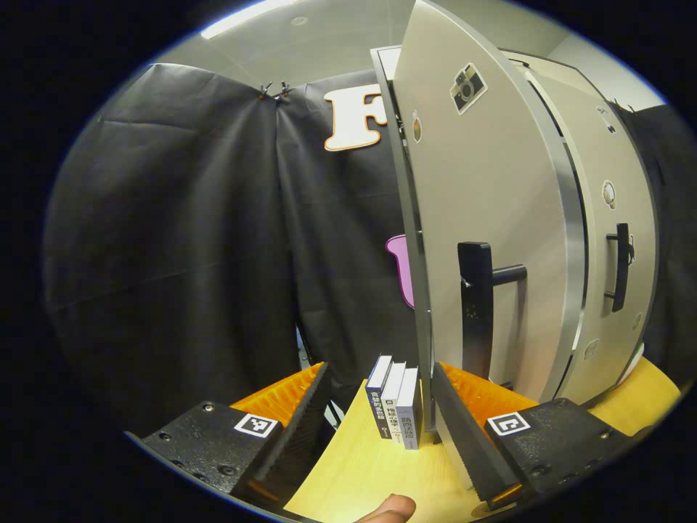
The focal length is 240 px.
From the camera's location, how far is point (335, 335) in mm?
779

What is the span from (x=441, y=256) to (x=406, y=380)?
0.39 meters

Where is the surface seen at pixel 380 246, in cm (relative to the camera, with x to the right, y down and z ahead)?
(10.1, -5.3, 72.2)

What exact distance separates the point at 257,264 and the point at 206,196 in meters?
0.26

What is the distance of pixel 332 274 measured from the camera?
77.2cm

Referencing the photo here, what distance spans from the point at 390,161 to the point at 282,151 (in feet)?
1.34

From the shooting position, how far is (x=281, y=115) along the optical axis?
75.0 cm

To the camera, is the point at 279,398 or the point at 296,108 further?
the point at 296,108

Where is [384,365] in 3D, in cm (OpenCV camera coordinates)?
(8.5, 30.7, 54.2)

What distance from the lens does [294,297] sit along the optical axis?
2.427ft

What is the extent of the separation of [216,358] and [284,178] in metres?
0.66

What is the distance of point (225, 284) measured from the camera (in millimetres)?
515

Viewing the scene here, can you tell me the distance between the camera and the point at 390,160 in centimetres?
64.9

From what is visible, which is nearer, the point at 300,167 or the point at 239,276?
the point at 239,276

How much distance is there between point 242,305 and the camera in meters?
0.55

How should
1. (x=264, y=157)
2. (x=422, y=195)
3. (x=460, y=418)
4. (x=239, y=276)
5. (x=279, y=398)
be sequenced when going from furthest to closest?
(x=264, y=157), (x=239, y=276), (x=422, y=195), (x=279, y=398), (x=460, y=418)

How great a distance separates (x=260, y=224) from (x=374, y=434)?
77.7 cm

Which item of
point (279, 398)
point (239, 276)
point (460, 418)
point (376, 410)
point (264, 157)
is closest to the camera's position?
point (460, 418)

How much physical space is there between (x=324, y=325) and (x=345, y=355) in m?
0.16

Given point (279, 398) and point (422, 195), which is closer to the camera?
point (279, 398)

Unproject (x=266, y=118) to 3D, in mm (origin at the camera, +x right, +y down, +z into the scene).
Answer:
(-342, -616, 689)

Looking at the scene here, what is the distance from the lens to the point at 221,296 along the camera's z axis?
0.50 metres

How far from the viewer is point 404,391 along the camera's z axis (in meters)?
0.43
